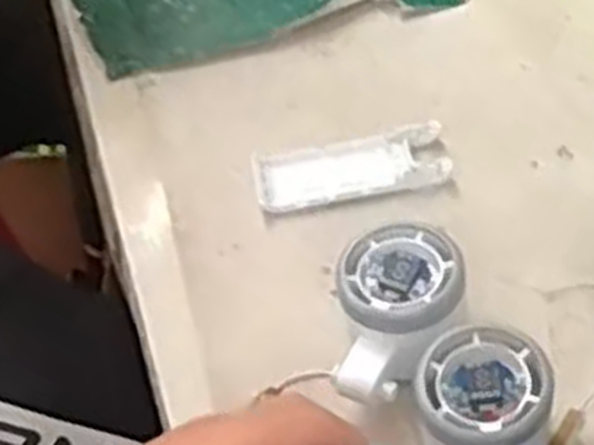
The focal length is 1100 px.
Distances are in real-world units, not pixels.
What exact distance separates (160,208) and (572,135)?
226 millimetres

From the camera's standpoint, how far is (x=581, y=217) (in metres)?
0.556

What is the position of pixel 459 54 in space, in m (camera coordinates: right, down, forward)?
(0.095, -0.099, 0.647)

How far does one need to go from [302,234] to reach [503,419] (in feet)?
0.578

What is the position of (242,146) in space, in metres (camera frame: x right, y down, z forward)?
(-0.029, -0.041, 0.612)

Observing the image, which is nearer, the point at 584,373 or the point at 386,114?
the point at 584,373

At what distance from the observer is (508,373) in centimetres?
45.0

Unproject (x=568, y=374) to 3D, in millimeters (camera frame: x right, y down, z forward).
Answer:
(127, 72, 506)

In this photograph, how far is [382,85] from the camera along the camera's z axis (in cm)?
63.1

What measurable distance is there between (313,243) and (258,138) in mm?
76

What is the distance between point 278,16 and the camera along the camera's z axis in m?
0.681

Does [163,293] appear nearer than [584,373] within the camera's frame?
No

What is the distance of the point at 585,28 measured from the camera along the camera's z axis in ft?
2.112

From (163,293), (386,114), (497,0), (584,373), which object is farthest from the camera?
(497,0)

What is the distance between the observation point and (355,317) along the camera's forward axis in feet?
1.592

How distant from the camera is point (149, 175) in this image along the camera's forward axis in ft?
2.026

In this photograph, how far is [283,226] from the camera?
0.580 m

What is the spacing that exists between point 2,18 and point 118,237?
34.8cm

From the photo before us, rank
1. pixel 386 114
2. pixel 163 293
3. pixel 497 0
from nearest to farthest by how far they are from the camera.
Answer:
pixel 163 293, pixel 386 114, pixel 497 0

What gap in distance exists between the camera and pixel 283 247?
573 millimetres

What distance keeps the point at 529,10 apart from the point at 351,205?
18.4cm

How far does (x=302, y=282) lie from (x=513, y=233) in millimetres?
110
